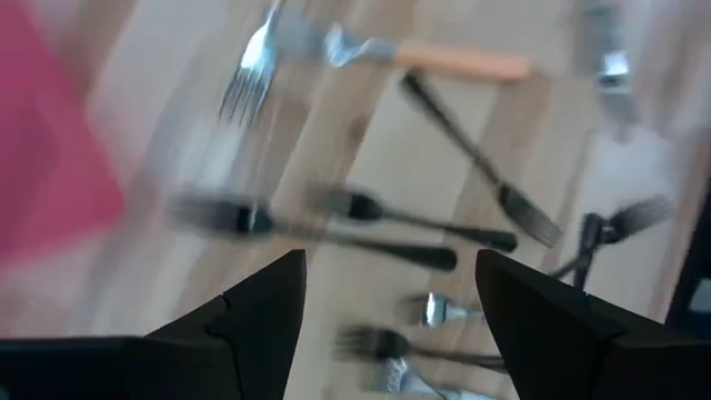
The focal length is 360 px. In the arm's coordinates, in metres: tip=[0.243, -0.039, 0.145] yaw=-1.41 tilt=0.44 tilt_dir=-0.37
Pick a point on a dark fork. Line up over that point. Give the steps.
Dark fork: pixel (522, 211)
Going straight down, the gripper lands at: (325, 236)
Gap right in the image ≈ 0.161 m
Gap up in the image ≈ 0.016 m
Image right, in the arm's axes = (cos(yaw), sin(yaw)) = (cos(-1.41), sin(-1.41)) = (0.160, -0.987)
Image up, in the arm's axes = (-sin(yaw), cos(yaw)) = (0.987, 0.160)
Move = gap right * image right + gap up * image up = 0.161 * (0.160, -0.987) + 0.016 * (0.987, 0.160) = (0.042, -0.156) m
Goal = tip + move = (0.243, -0.039) + (0.042, -0.156) = (0.285, -0.195) m
Length of the move = sqrt(0.042^2 + (-0.156)^2) = 0.162 m
Lined up before moving (within 0.02 m)? 0.162 >= 0.02, so no
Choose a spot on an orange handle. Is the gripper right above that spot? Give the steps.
Orange handle: pixel (468, 62)
Going straight down, the gripper lands at: (325, 236)
Gap right in the image ≈ 0.110 m
Gap up in the image ≈ 0.132 m
Image right, in the arm's axes = (cos(yaw), sin(yaw)) = (cos(-1.41), sin(-1.41)) = (0.160, -0.987)
Image up, in the arm's axes = (-sin(yaw), cos(yaw)) = (0.987, 0.160)
Move = gap right * image right + gap up * image up = 0.110 * (0.160, -0.987) + 0.132 * (0.987, 0.160) = (0.148, -0.087) m
Goal = tip + move = (0.243, -0.039) + (0.148, -0.087) = (0.391, -0.126) m
Length of the move = sqrt(0.148^2 + (-0.087)^2) = 0.172 m
Lined up (within 0.02 m)? 0.172 >= 0.02, so no
